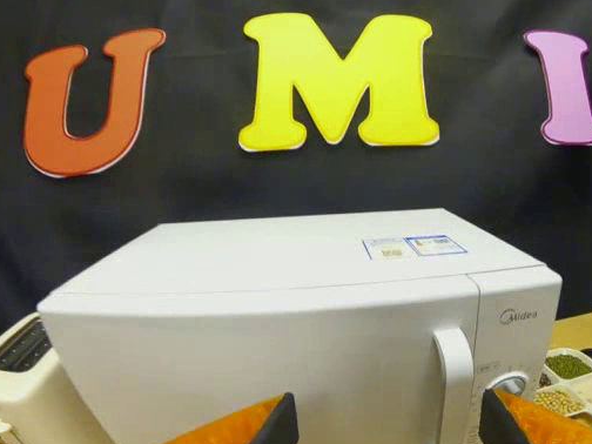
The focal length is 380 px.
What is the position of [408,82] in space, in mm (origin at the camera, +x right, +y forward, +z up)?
(179, 586, 276)

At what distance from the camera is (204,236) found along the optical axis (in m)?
0.401

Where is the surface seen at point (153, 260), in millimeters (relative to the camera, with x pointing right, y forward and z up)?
(-132, 325, -37)

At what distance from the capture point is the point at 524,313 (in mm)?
215

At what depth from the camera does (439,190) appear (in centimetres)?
60.3

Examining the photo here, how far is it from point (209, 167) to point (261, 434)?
527 mm

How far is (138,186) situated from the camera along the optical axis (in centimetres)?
58.1

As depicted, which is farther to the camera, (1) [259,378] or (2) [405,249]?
(2) [405,249]

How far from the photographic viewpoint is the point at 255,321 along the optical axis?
0.218 m

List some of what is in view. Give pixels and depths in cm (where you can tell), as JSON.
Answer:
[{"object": "round control knob", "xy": [511, 383]}, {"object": "microwave oven", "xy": [308, 340], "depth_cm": 22.0}, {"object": "white vertical door handle", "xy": [453, 395], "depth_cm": 20.4}, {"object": "cream toaster", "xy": [20, 387]}]

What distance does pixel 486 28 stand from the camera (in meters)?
0.562

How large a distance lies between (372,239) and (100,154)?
49.0 cm

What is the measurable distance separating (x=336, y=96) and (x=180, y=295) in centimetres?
47.4

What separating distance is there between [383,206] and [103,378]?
0.505 metres

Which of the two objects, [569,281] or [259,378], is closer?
[259,378]

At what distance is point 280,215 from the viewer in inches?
23.97

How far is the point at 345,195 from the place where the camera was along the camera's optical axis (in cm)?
60.8

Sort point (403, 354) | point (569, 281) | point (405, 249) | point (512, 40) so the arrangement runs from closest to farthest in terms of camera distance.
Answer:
point (403, 354), point (405, 249), point (512, 40), point (569, 281)
